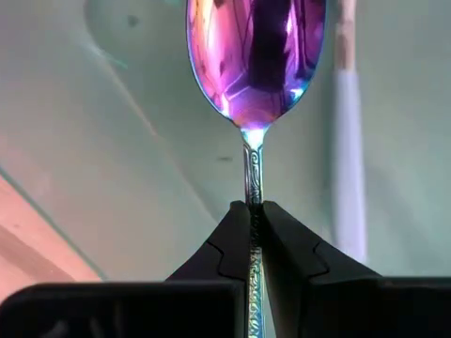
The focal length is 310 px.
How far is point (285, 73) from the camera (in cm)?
9.1
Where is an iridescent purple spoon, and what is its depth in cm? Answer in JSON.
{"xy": [255, 56], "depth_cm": 8.8}
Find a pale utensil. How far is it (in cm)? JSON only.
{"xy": [344, 141], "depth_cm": 13.4}
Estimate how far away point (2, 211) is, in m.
0.16
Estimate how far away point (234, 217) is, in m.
0.09
